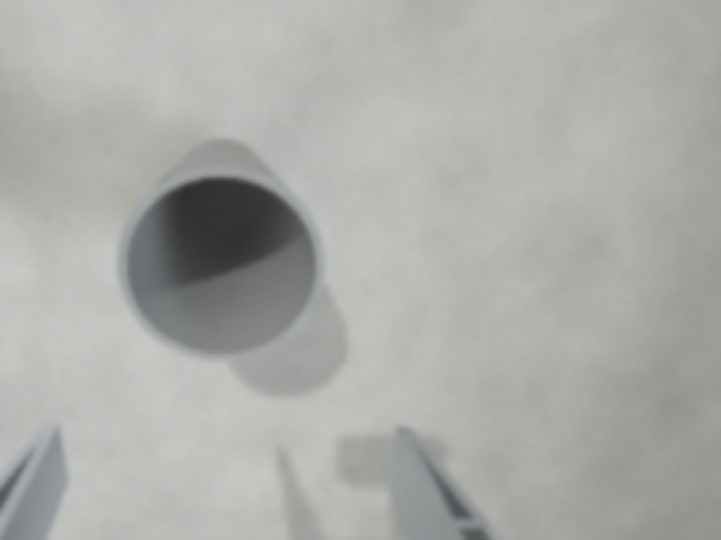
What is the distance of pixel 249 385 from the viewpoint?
31.9cm

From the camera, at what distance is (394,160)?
0.291 metres

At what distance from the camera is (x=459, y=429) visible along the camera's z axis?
0.367m

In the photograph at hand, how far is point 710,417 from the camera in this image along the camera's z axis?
0.407 metres

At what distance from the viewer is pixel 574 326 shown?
1.161 feet

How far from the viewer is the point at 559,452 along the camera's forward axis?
39.3 centimetres
